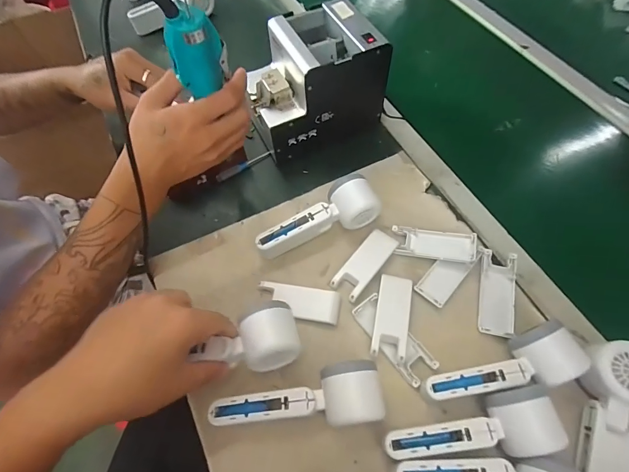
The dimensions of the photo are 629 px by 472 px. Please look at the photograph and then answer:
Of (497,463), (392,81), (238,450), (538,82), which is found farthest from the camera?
(392,81)

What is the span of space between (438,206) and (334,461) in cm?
33.7

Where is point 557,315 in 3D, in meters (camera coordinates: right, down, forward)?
(0.289, 0.095, 0.400)

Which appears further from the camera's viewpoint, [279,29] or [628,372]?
[279,29]

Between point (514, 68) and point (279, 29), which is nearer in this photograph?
point (279, 29)

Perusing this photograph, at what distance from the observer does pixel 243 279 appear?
0.442 metres

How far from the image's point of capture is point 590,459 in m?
0.314

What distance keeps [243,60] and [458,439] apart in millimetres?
759

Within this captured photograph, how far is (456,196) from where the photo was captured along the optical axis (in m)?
0.493

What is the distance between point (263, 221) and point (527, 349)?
1.135ft

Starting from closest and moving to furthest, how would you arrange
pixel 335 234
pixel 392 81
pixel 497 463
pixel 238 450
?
pixel 497 463 → pixel 238 450 → pixel 335 234 → pixel 392 81

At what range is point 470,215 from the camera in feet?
1.562

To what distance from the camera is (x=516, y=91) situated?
0.669 m

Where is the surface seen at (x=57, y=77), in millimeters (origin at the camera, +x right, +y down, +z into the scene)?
(-357, -220, 483)

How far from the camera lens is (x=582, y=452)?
32.5cm

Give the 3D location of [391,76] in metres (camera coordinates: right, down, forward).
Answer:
(0.182, -0.374, 0.800)

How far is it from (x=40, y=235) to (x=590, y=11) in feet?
3.861

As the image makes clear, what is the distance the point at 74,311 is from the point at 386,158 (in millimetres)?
448

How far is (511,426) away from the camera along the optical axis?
317 mm

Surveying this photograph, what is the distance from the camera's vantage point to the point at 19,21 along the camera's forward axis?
915mm

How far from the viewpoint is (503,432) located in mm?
318

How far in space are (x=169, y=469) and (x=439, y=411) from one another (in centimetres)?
30.0

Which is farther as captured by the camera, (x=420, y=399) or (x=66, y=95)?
(x=66, y=95)
